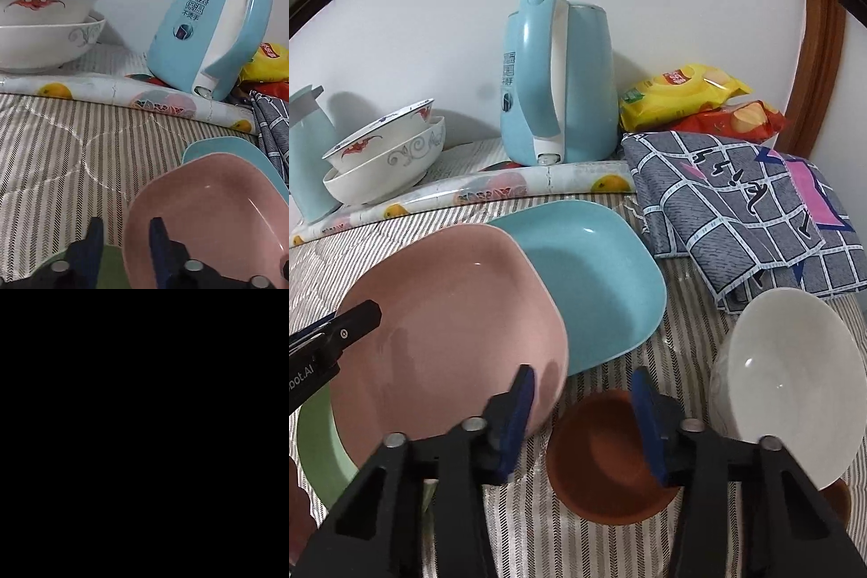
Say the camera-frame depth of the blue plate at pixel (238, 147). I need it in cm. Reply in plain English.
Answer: Seen from the camera, the blue plate at pixel (238, 147) lies at a depth of 24.5 centimeters.
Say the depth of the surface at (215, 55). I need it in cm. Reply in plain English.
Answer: Seen from the camera, the surface at (215, 55) lies at a depth of 24.2 centimeters.
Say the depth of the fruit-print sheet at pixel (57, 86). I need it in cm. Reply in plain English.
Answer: Seen from the camera, the fruit-print sheet at pixel (57, 86) lies at a depth of 21.7 centimeters.
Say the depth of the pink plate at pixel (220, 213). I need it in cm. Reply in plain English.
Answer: Seen from the camera, the pink plate at pixel (220, 213) lies at a depth of 15.2 centimeters.
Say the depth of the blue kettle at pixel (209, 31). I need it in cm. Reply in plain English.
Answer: Seen from the camera, the blue kettle at pixel (209, 31) lies at a depth of 24.3 centimeters.
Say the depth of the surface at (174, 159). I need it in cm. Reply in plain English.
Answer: Seen from the camera, the surface at (174, 159) lies at a depth of 22.9 centimeters.
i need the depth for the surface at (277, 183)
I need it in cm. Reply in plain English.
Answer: Relative to the camera, the surface at (277, 183) sits at a depth of 22.7 centimeters.
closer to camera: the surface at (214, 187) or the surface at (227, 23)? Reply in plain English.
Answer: Measured from the camera, the closer of the surface at (214, 187) and the surface at (227, 23) is the surface at (214, 187).
